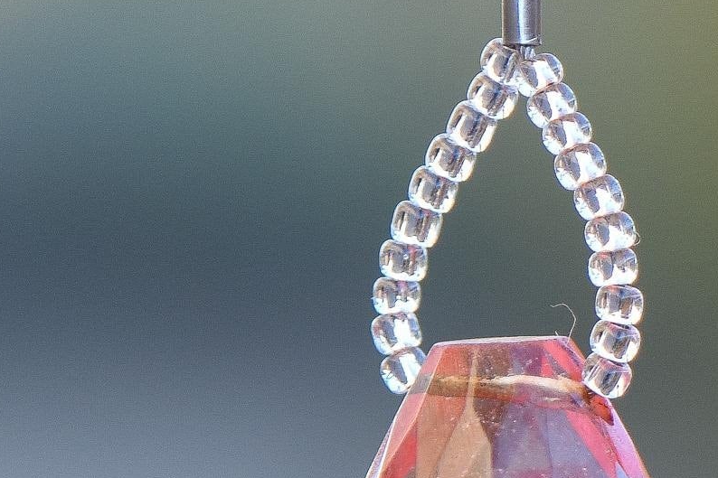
[request] What would you say the width of the beaded loop is in millimetres?
[reply] 10 mm
[request] Compute the real length of the beaded loop.
a) 27 mm b) 15 mm
[reply] b) 15 mm
